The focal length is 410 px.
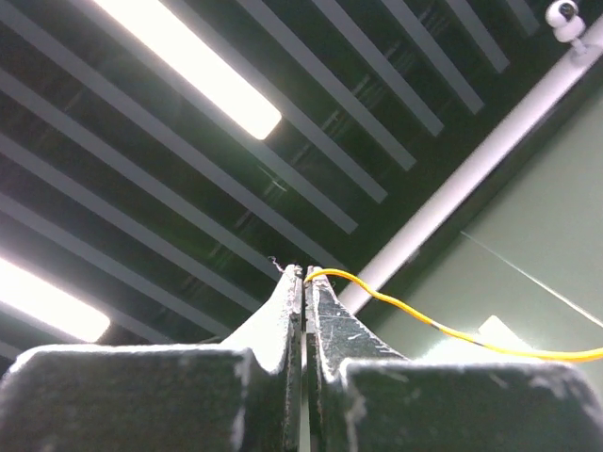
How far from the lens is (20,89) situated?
1.104 meters

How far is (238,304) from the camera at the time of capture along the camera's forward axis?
4.802 ft

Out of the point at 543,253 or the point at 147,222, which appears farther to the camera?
the point at 147,222

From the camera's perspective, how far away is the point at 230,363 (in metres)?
0.035

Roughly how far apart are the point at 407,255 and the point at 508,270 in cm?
31.8

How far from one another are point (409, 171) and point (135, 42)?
959 millimetres

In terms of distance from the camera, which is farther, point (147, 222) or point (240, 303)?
point (240, 303)

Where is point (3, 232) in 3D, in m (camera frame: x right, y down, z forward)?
(-0.917, 0.019, 1.249)

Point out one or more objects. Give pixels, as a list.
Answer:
- thin yellow cable (476, 342)

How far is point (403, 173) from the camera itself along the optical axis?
4.776ft

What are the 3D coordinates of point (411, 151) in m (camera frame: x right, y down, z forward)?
(0.385, -0.263, 1.422)

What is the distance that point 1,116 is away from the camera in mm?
1150

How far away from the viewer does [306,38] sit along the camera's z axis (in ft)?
4.042

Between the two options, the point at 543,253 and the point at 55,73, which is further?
the point at 55,73

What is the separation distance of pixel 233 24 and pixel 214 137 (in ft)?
1.089

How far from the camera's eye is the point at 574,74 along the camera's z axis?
1.221 metres

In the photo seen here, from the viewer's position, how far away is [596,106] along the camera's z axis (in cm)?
116.4

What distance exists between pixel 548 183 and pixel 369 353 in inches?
49.88
